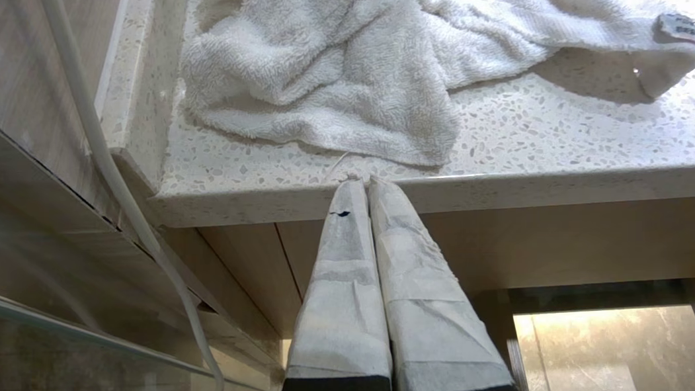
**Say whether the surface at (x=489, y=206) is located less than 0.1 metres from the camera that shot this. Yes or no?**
No

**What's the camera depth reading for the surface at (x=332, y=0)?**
0.213 metres

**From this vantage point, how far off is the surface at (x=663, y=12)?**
0.212 metres

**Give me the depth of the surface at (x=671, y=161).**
0.227 metres

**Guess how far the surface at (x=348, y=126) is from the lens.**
0.219 metres

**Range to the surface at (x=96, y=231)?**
0.195 metres

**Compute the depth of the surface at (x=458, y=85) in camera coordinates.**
0.239 metres

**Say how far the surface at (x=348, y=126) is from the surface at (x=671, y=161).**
0.168 metres

